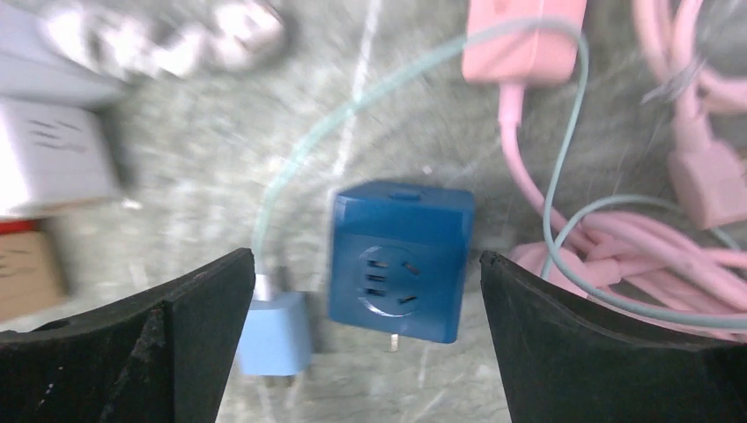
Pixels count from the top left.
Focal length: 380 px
Would pushing the white power strip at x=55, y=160 to the right, as seen from the camera, move it toward the blue cube socket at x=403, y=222? yes
Would it be a mistake to describe the blue cube socket as being to the right of the white power strip in this photo? no
